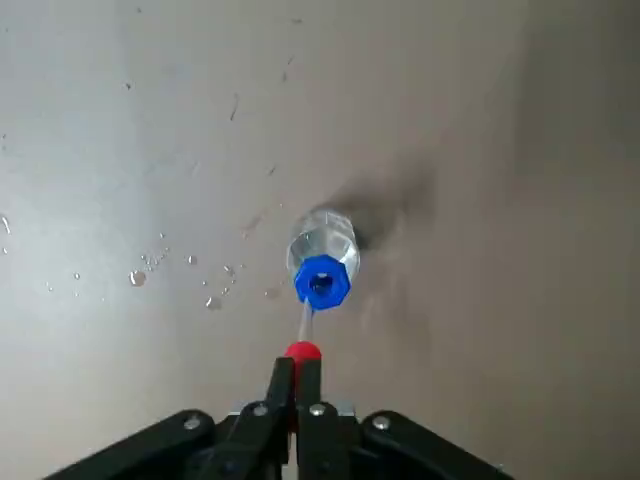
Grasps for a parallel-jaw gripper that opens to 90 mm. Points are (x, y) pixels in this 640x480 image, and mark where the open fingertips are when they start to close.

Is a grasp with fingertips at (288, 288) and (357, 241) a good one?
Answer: Yes

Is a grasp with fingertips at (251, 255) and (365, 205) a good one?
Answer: No

